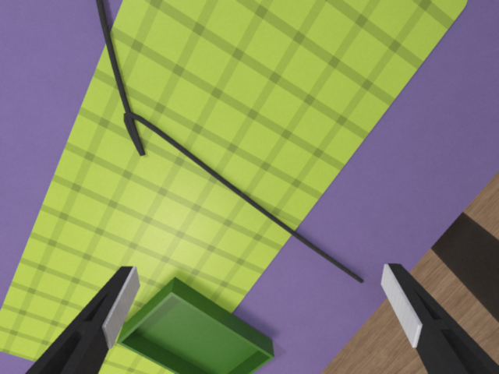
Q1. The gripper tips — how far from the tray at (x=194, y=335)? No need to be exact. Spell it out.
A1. thirty-eight centimetres

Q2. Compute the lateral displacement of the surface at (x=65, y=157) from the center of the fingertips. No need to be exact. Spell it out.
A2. left nineteen centimetres

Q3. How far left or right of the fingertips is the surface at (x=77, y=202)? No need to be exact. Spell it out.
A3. left nineteen centimetres

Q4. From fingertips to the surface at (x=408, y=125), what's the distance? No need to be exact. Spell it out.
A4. twenty-nine centimetres

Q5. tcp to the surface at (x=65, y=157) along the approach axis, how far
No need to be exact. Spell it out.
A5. twenty-two centimetres

